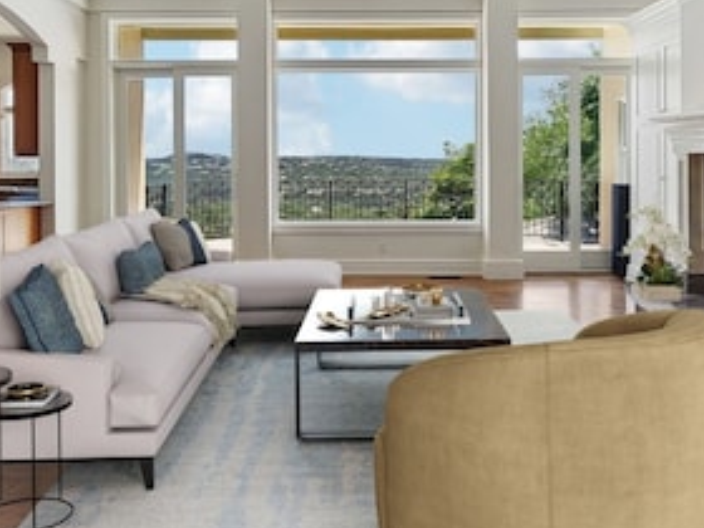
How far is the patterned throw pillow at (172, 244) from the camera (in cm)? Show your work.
Edge pixels: (162, 217), (186, 269)
Physical size: about 39.6 cm
Size in pixels = sqrt((186 - 162)^2 + (269 - 217)^2) = 57 px
Focal length: about 810 px
Distance from the camera = focal length * physical size / size in pixels = 810 * 39.6 / 57 = 562.7 cm
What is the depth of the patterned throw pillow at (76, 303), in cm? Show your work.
Edge pixels: (64, 259), (101, 347)
Physical size: about 40.8 cm
Size in pixels = sqrt((101 - 64)^2 + (347 - 259)^2) = 95 px
Distance from the camera = focal length * physical size / size in pixels = 810 * 40.8 / 95 = 347.9 cm
